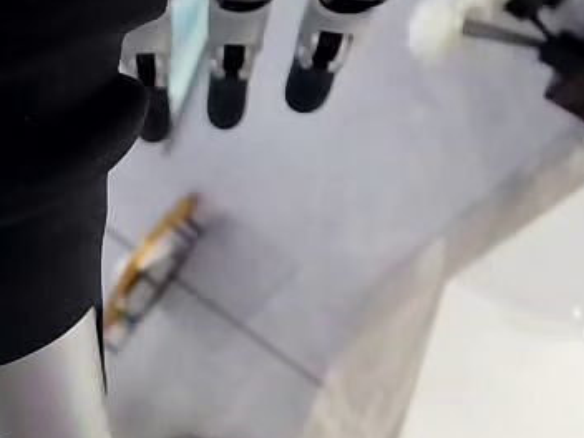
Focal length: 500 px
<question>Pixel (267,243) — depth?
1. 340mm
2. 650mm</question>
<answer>2</answer>
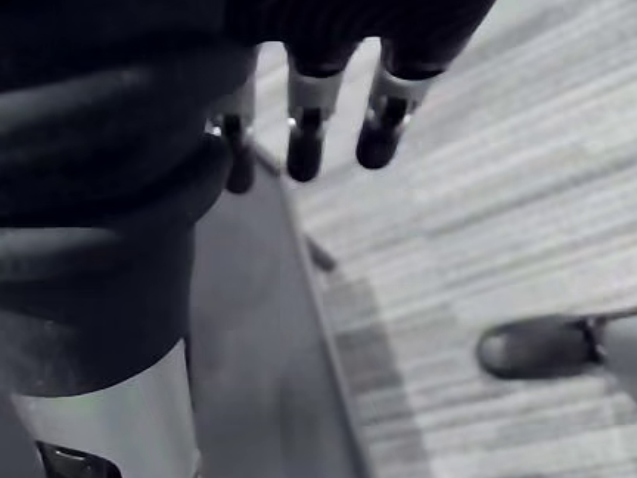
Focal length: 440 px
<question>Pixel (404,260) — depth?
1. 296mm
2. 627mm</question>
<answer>2</answer>
